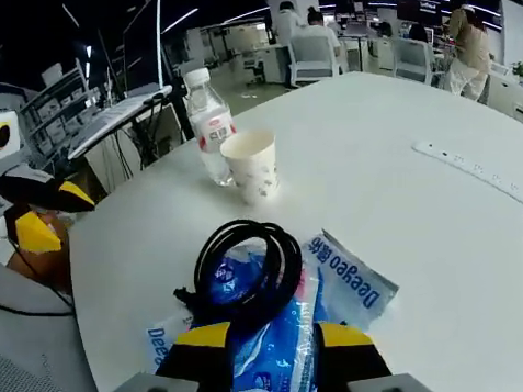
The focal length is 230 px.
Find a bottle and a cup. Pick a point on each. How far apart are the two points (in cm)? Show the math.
Bottle: pixel (208, 112), depth ≈ 26.8 cm
Cup: pixel (254, 167), depth ≈ 25.3 cm
Offset across the image ≈ 10.0 cm
Depth offset = 26.8 - 25.3 = 1.5 cm
Distance = √(offset across the image² + depth offset²) = √(10.0² + 1.5²) = 10.1 cm
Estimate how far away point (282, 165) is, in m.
0.36
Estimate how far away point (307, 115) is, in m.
0.50
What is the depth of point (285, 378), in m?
0.14
